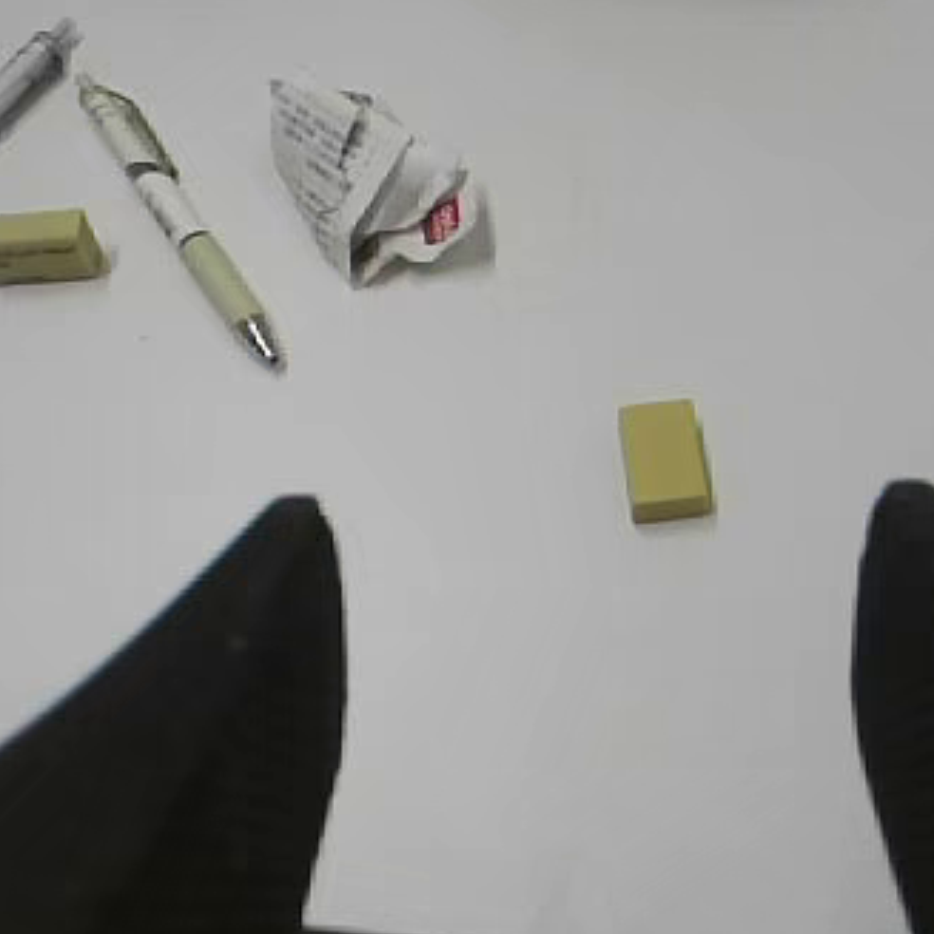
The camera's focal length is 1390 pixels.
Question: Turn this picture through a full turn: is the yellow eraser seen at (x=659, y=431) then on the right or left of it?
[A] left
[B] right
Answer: B

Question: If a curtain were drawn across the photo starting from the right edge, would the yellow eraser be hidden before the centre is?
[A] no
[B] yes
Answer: B

